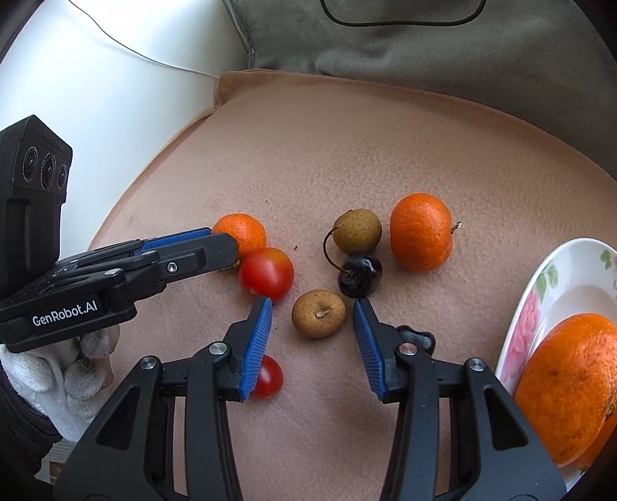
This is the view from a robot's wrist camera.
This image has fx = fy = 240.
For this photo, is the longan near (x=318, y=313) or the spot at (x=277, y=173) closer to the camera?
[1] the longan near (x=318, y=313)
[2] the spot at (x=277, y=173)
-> 1
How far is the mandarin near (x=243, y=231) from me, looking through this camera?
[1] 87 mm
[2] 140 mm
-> 2
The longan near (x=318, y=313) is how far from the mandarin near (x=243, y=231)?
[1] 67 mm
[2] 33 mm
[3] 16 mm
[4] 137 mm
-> 1
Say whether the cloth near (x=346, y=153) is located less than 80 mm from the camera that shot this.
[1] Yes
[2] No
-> 2
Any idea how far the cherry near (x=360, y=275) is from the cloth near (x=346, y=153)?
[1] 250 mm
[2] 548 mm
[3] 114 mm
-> 3
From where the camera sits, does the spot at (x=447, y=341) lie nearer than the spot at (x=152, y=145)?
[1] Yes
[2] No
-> 1
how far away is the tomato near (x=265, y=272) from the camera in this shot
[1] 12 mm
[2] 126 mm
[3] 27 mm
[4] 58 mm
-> 2
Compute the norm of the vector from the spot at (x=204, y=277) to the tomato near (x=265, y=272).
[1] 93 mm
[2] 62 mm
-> 2
